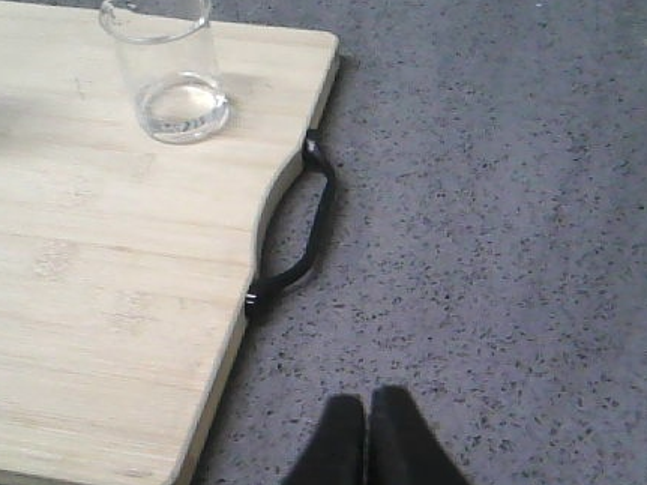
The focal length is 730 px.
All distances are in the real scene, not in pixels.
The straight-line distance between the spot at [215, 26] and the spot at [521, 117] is 19cm.
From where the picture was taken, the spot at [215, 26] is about 44cm away.
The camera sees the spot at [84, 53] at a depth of 42cm.
